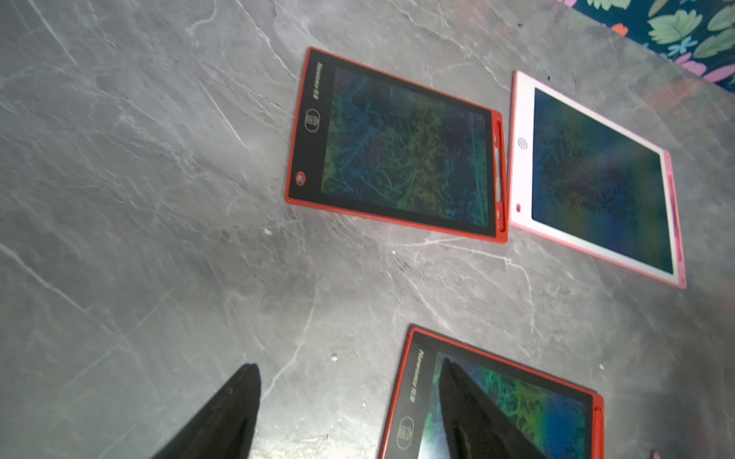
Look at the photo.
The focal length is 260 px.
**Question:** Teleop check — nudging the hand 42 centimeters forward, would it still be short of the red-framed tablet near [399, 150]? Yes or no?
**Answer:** No.

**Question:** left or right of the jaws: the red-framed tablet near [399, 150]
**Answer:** Right.

